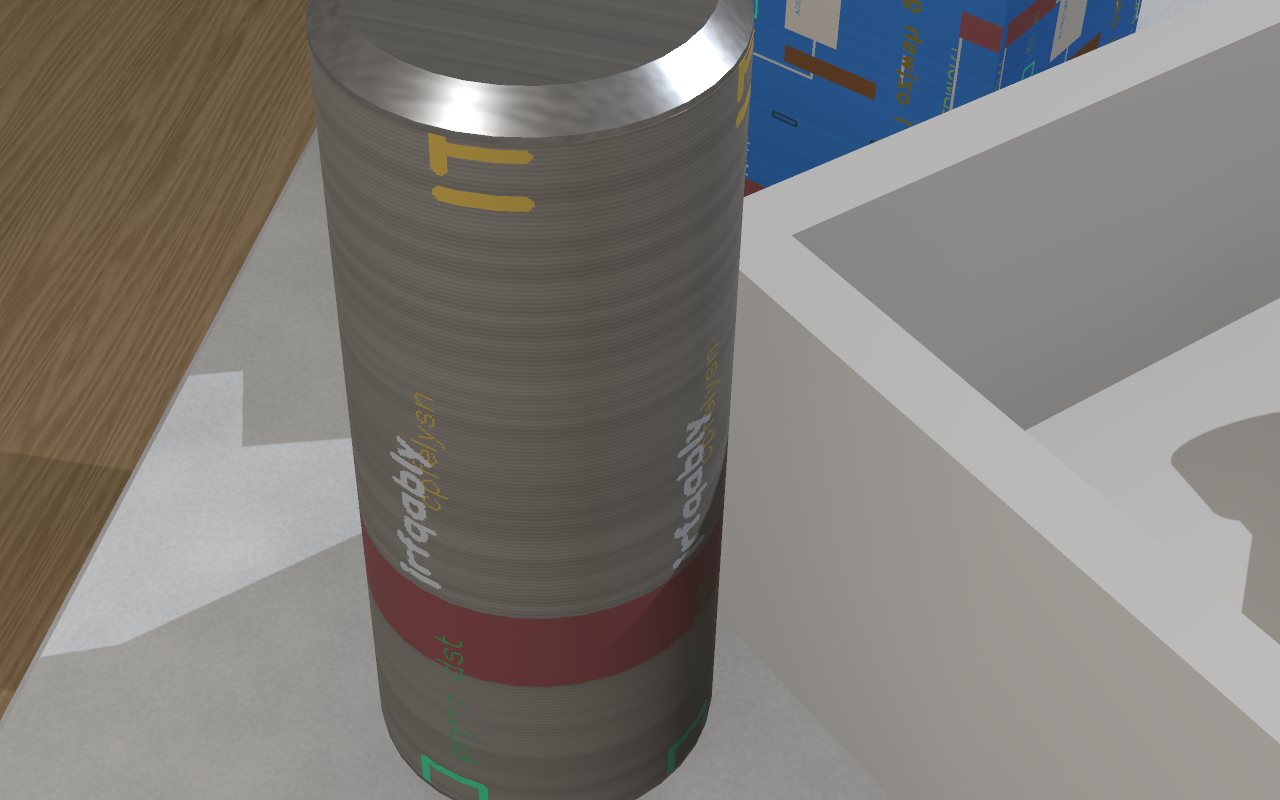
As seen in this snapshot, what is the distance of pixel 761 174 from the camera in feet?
1.379

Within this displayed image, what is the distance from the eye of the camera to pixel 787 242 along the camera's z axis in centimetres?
29.8

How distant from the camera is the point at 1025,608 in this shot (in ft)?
0.868

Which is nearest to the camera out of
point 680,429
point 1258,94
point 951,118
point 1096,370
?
point 680,429

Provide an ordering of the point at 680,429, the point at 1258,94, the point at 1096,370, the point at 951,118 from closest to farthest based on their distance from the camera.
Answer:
1. the point at 680,429
2. the point at 951,118
3. the point at 1258,94
4. the point at 1096,370

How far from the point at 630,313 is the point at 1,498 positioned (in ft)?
3.970

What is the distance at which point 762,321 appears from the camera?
29.3 cm

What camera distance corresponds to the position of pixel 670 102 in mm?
226

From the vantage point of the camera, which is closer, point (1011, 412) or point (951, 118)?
point (951, 118)

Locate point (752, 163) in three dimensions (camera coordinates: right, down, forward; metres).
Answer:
(0.023, -0.049, 0.420)

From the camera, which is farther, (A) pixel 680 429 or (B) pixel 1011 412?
(B) pixel 1011 412

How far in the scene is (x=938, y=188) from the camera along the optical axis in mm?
314

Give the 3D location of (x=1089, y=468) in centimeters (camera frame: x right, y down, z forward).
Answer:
(8.1, 1.2, 36.7)

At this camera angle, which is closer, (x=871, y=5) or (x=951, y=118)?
(x=951, y=118)

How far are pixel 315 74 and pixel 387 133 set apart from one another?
15mm

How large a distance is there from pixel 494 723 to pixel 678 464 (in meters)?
0.053

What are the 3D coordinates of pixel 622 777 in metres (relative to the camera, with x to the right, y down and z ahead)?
(-0.003, 0.057, 0.305)

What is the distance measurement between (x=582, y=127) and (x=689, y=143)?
15mm

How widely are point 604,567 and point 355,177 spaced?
0.066 meters

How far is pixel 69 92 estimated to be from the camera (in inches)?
67.82

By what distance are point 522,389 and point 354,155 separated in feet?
0.115

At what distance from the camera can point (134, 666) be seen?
0.333 metres

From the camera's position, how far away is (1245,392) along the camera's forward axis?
0.382m
